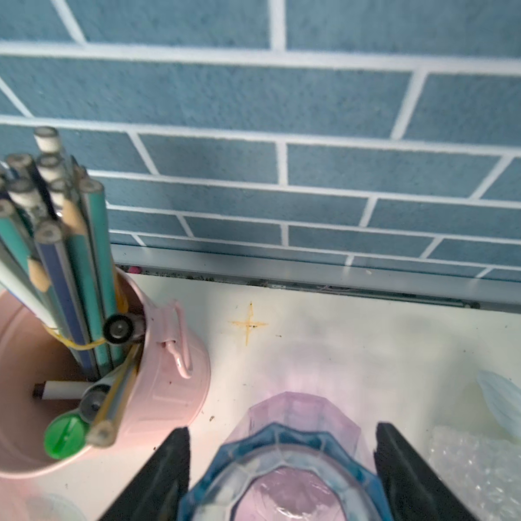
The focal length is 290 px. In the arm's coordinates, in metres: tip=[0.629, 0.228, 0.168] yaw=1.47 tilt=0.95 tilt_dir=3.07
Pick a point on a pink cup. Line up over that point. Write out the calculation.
Pink cup: at (34, 406)
Spot straight below the gripper: (283, 435)
Gap right in the picture ~ -0.141 m
Gap up in the picture ~ 0.013 m
Picture right, in the arm's axes = (cos(yaw), sin(yaw)) = (cos(1.47), sin(1.47)) = (0.101, 0.995)
Picture up, in the arm's axes = (-sin(yaw), cos(yaw)) = (-0.995, 0.101)
Move = gap right * picture right + gap up * picture up = -0.141 * (0.101, 0.995) + 0.013 * (-0.995, 0.101) = (-0.027, -0.139) m
Target = tip + move = (0.629, 0.228) + (-0.027, -0.139) = (0.602, 0.089) m
Length of the move = sqrt((-0.027)**2 + (-0.139)**2) = 0.142 m
Lined up already (within 0.02 m)? 0.142 >= 0.02, so no
